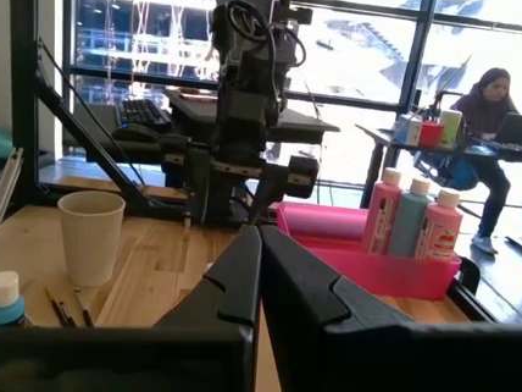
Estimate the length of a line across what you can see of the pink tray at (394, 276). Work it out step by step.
Physical size ≈ 29.0 cm
Opposite edges: (278, 207), (445, 289)
Size in pixels = sqrt((445 - 278)^2 + (289 - 207)^2) = 186 px
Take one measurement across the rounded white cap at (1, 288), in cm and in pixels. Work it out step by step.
Physical size ≈ 3.0 cm
Opposite edges: (1, 271), (1, 307)
Size in pixels = 307 - 271 = 36 px
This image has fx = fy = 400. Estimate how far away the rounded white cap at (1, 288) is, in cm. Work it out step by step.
Depth = focal length * physical size / size in pixels = 400 * 3.0 / 36 = 33.3 cm
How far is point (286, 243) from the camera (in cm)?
9.1
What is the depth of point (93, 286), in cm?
51.4
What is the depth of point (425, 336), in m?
0.035
